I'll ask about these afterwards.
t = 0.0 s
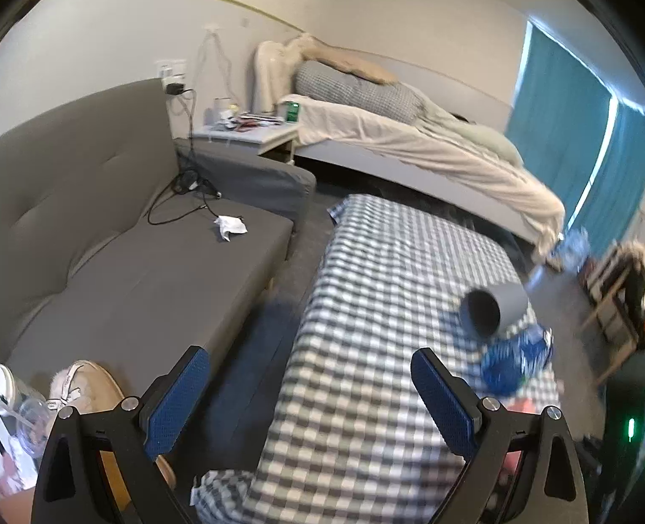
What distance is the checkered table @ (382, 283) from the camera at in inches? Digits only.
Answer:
13.5
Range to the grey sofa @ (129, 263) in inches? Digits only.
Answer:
21.3
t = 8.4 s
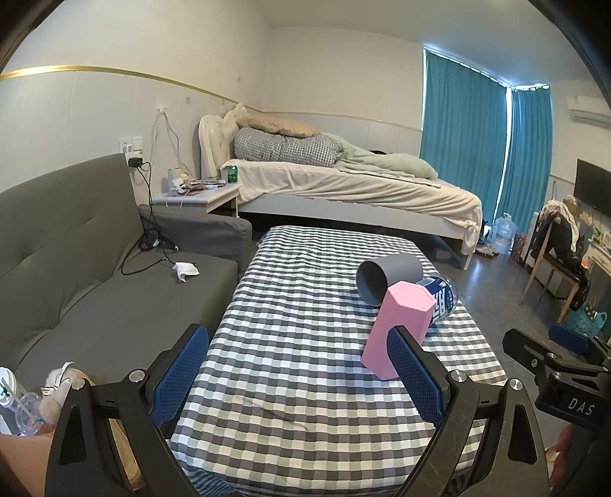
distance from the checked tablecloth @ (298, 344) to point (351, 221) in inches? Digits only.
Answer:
53.7
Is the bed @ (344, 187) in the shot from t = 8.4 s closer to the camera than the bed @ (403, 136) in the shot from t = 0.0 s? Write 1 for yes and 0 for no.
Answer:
0
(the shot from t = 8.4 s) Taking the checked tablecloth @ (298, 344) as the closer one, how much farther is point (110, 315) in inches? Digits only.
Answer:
9.9
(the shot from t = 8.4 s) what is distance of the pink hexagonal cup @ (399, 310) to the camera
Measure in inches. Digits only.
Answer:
7.9
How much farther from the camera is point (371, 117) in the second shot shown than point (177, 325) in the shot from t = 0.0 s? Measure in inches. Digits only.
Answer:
78.6
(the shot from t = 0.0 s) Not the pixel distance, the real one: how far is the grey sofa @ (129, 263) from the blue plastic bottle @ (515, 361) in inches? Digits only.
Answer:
31.2
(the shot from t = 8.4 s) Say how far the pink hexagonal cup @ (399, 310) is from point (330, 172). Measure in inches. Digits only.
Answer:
56.9
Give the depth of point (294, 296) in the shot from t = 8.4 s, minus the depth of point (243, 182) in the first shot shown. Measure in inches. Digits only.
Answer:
-17.6
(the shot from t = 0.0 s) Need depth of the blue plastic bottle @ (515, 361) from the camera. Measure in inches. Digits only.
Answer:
8.1
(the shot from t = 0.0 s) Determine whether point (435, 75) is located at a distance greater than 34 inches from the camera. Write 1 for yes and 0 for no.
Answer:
1
